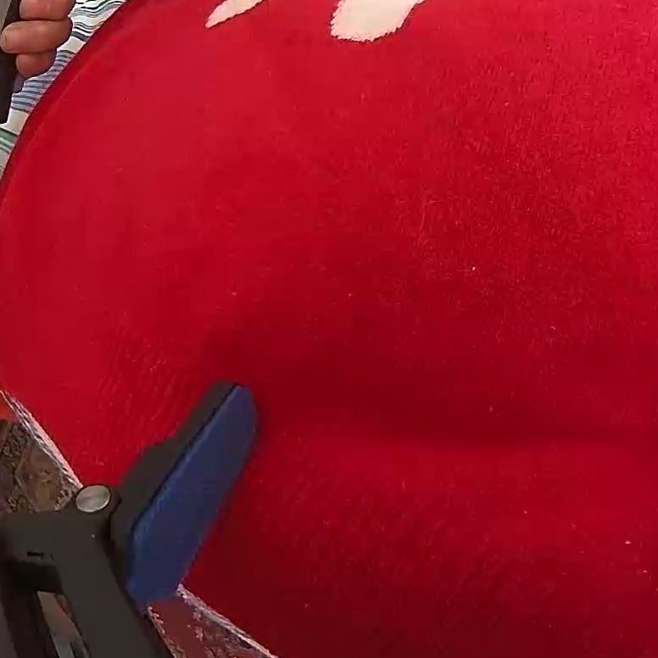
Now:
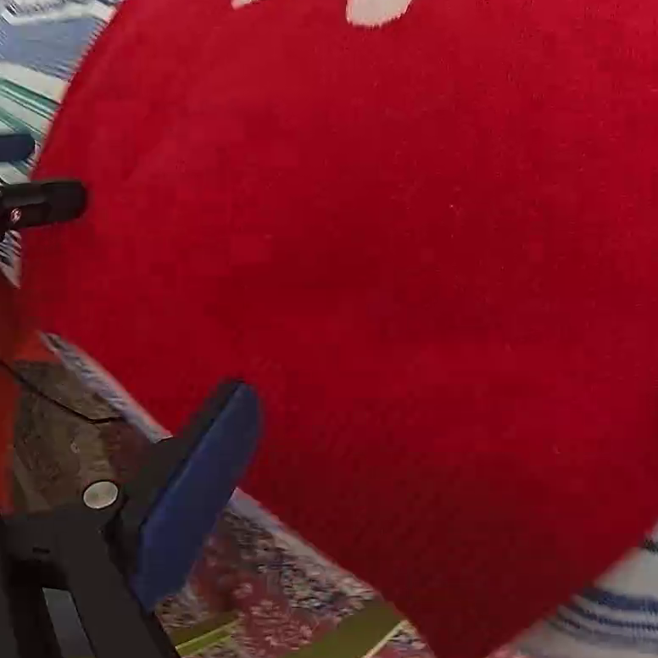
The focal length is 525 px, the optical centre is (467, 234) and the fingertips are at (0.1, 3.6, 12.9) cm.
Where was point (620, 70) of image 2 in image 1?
[651, 83]
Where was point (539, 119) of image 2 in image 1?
[566, 139]
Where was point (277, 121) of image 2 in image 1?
[248, 147]
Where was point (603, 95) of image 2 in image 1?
[634, 110]
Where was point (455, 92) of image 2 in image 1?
[463, 110]
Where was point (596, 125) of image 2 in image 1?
[628, 144]
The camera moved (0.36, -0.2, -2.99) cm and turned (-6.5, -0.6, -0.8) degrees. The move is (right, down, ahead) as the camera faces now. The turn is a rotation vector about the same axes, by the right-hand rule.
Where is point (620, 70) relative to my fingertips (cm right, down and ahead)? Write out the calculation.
In image 1: (651, 83)
Lens distortion: large, but it mostly cancels out here
With the camera's turn undone = (651, 83) rotated by (6.5, 0.6, 0.8) degrees = (667, 18)
Shift in y = 18 − 70 = -52 px
Pixels from centre = 18 − 234 = -216 px
Depth = (focal length × move down − pixels from centre × move ahead) / shift = (525 × (-0.2) − (-216) × (-2.99)) / (-52) = (-105 − 645.84) / (-52) = -750.84 / (-52) = 14.4 cm
Right of the camera ≈ 4.5 cm
Down from the camera ≈ -4.8 cm
Offset = (right, down, depth) − fingertips = (4.5, -4.8, 14.4) − (0.1, 3.6, 12.9) = (4.4, -8.4, 1.5) cm
If I closed now, would that point be between the fingertips? no
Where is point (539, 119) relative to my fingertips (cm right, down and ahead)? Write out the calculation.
In image 1: (566, 139)
Lens distortion: small
With the camera's turn undone = (566, 139) rotated by (6.5, 0.6, 0.8) degrees = (576, 77)
Shift in y = 77 − 119 = -42 px
Pixels from centre = 77 − 234 = -157 px
Depth = (focal length × move down − pixels from centre × move ahead) / shift = (525 × (-0.2) − (-157) × (-2.99)) / (-42) = (-105 − 469.43) / (-42) = -574.43 / (-42) = 13.7 cm
Right of the camera = (x − centre x) × depth / focal length = (539 − 467) × 13.7 / 525 = 1.9 cm
Down from the camera = (y − centre y) × depth / focal length = (119 − 234) × 13.7 / 525 = -3.0 cm
Offset = (right, down, depth) − fingertips = (1.9, -3.0, 13.7) − (0.1, 3.6, 12.9) = (1.8, -6.6, 0.8) cm
If I closed now, would that point be between the fingertips? no
